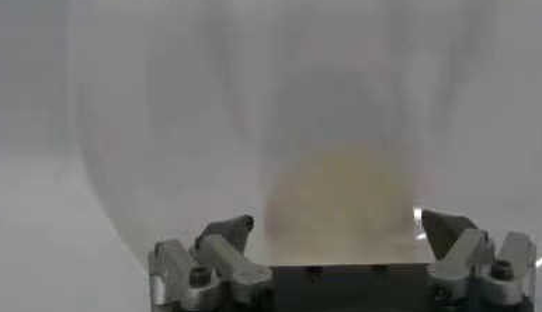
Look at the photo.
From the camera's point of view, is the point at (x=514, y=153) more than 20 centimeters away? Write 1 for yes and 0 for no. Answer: 1
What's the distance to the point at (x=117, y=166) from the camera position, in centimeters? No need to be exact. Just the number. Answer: 26
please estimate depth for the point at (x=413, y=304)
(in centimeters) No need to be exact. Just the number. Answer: 15
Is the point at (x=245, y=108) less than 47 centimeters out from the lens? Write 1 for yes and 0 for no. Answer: 1
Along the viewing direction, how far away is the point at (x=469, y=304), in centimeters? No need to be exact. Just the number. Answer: 15
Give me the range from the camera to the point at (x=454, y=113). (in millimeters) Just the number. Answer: 250
